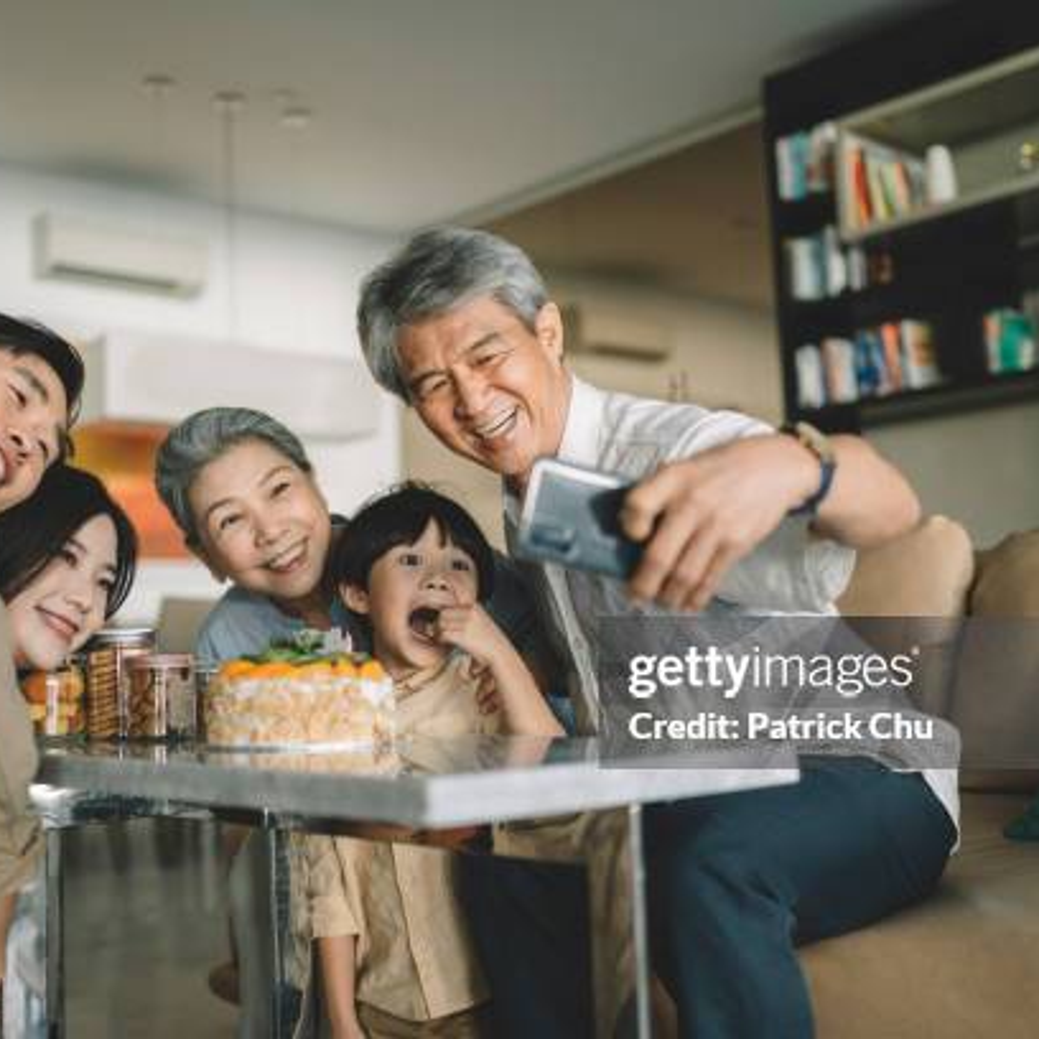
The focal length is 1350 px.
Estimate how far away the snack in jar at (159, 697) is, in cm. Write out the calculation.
Endpoints: (159, 652), (159, 742)
True size ≈ 10.3 cm
Size in the image = 742 − 652 = 90 px
Distance from the camera = focal length × true size / size in the image = 1350 × 10.3 / 90 = 154.5 cm
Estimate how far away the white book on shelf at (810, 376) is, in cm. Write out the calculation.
Endpoints: (806, 344), (812, 408)
True size ≈ 22.3 cm
Size in the image = √((812 − 806)² + (408 − 344)²) = 64 px
Distance from the camera = focal length × true size / size in the image = 1350 × 22.3 / 64 = 470.4 cm
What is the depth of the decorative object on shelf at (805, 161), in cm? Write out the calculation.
Endpoints: (802, 129), (802, 199)
True size ≈ 24.5 cm
Size in the image = 199 − 129 = 70 px
Distance from the camera = focal length × true size / size in the image = 1350 × 24.5 / 70 = 472.5 cm
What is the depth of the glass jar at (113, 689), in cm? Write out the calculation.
Endpoints: (125, 626), (90, 739)
True size ≈ 14.6 cm
Size in the image = √((125 − 90)² + (739 − 626)²) = 118 px
Distance from the camera = focal length × true size / size in the image = 1350 × 14.6 / 118 = 167.0 cm
